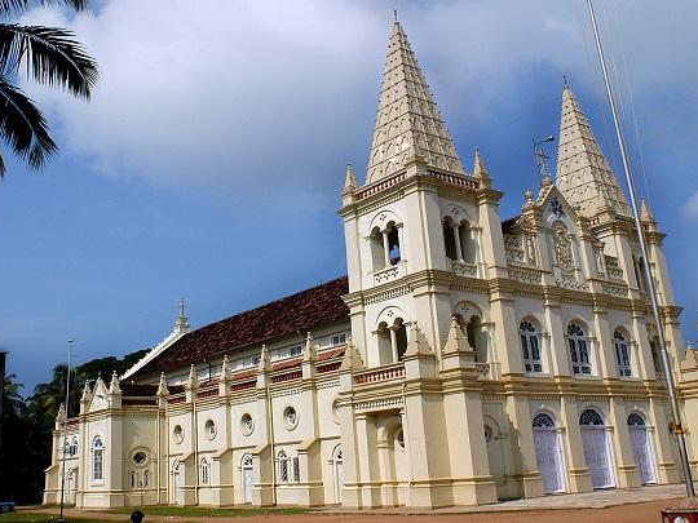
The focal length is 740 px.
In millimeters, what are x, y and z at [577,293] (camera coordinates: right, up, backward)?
(10274, -1456, -33735)

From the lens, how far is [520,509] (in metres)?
22.8

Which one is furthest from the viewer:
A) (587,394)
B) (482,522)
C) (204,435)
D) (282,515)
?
(204,435)

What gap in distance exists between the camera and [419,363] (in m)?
26.2

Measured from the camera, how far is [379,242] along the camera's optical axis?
1229 inches

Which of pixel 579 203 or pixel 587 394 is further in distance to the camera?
pixel 579 203

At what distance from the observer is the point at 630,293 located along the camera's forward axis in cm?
3673

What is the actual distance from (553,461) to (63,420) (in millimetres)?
33421

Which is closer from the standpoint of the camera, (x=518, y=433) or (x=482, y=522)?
(x=482, y=522)

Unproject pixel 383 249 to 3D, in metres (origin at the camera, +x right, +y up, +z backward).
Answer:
(1.44, 0.49, -31.25)

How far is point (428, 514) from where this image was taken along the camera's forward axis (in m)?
22.9

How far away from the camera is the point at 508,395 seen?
95.2ft

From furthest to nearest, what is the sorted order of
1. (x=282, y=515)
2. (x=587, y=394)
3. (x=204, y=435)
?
(x=204, y=435) → (x=587, y=394) → (x=282, y=515)

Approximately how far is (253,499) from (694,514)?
25716mm

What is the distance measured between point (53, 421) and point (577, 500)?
50627 mm

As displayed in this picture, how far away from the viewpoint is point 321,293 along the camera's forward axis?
42720 millimetres

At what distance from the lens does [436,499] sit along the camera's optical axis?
25.3 metres

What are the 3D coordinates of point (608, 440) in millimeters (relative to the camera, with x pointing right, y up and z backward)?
(11234, -7794, -32516)

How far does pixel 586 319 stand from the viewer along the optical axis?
3397 cm

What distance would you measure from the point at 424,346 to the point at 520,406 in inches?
206

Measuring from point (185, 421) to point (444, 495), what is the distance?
2011 centimetres

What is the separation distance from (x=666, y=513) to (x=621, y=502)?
41.1 feet

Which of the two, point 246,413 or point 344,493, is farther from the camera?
point 246,413
